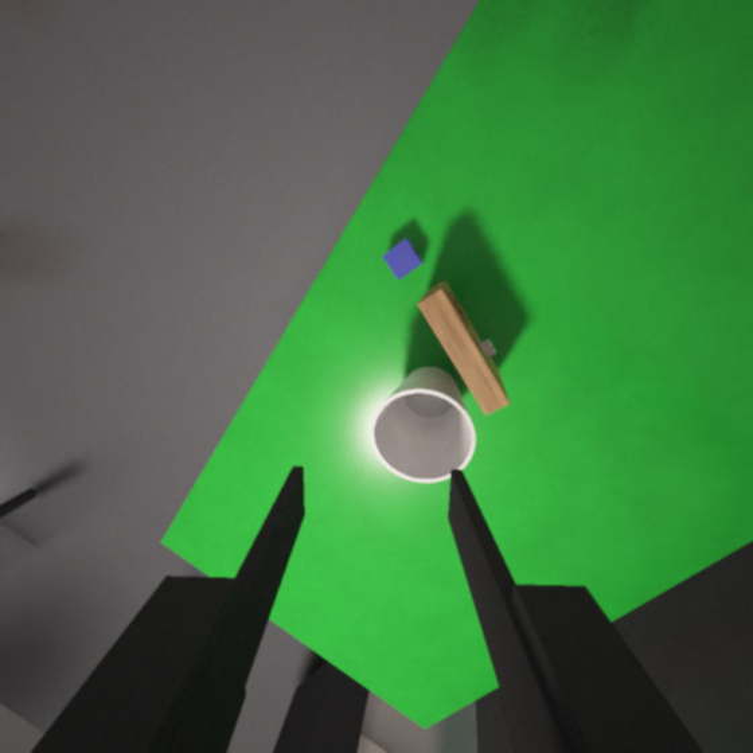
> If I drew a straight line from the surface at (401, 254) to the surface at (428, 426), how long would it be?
0.184 m.
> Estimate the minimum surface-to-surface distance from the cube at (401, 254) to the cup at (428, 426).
0.095 m.
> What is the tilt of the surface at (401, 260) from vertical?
90 degrees.
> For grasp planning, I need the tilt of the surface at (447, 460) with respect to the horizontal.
82 degrees.
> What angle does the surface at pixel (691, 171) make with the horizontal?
0 degrees.
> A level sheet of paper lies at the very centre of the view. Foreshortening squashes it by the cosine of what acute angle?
23 degrees.
